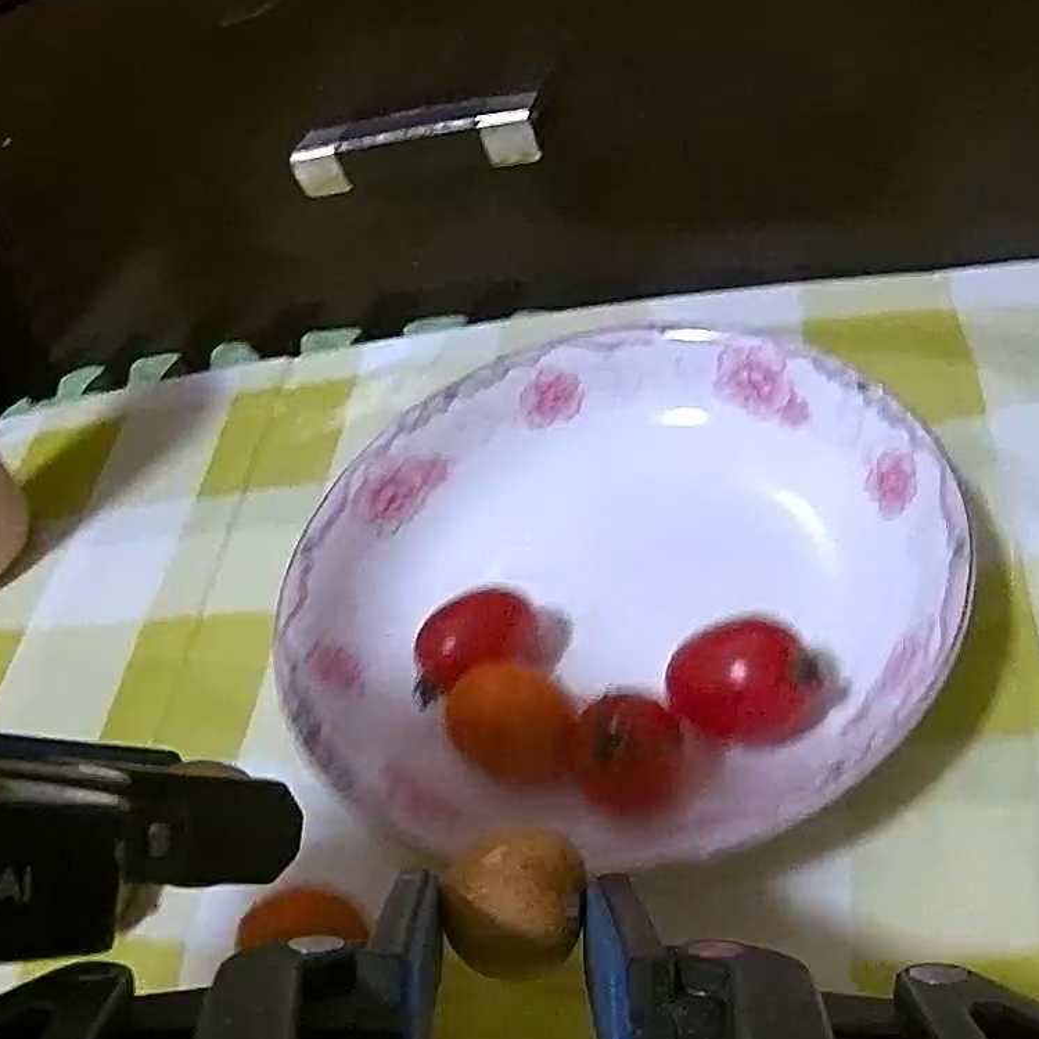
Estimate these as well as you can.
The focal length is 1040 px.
Q1. Looking at the picture, what's the actual width of the red tomato at column 743, row 680?
(A) 3 cm
(B) 6 cm
A1. (A) 3 cm

Q2. What's the range from the camera to the small brown fruit at column 511, row 899?
(A) 7 cm
(B) 14 cm
A2. (B) 14 cm

Q3. What's the range from the camera to the red tomato at column 743, row 680?
(A) 11 cm
(B) 23 cm
(C) 48 cm
A3. (B) 23 cm

